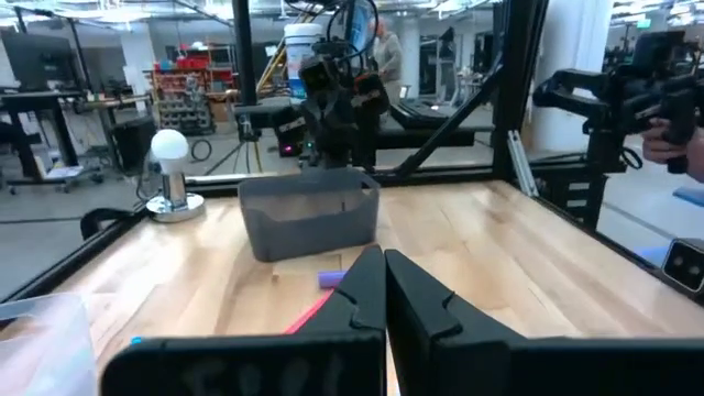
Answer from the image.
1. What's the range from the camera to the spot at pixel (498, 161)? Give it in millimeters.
approx. 748 mm
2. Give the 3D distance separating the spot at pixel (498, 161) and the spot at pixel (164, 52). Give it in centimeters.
approx. 460.1 cm
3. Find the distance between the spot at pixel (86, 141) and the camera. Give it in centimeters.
approx. 368.9 cm
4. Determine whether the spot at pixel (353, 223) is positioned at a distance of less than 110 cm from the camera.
yes
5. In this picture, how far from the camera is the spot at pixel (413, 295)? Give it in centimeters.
approx. 7.6 cm
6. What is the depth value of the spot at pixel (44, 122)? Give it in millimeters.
approx. 3436 mm
